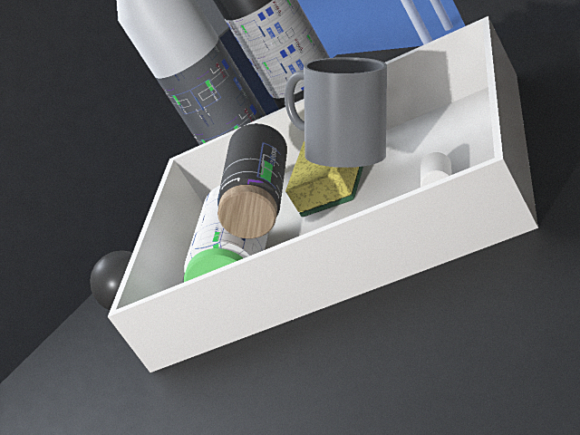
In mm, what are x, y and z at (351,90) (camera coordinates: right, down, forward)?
(59, -123, 1087)

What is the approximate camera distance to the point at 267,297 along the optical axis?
1032 mm

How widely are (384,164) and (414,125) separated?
69 millimetres

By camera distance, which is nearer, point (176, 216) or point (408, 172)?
point (408, 172)

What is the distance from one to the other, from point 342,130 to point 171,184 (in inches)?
10.28

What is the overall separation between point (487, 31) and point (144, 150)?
29.04 inches

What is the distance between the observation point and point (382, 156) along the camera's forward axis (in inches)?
44.56

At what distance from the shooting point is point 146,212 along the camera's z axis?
1.751 m

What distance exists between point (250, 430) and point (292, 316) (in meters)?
0.139

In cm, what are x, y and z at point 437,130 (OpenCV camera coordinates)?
(15.6, -9.2, 119.2)

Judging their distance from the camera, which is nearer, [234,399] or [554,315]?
[554,315]

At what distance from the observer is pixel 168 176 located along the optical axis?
127.7cm

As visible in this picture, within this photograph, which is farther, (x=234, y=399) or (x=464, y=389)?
(x=234, y=399)

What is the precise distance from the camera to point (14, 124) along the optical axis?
160.7cm

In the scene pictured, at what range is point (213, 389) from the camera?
3.332ft

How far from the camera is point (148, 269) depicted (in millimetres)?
1155

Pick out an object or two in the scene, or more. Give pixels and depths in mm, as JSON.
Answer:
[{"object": "jar", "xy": [252, 181], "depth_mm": 1069}]

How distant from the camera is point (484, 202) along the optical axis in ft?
3.124
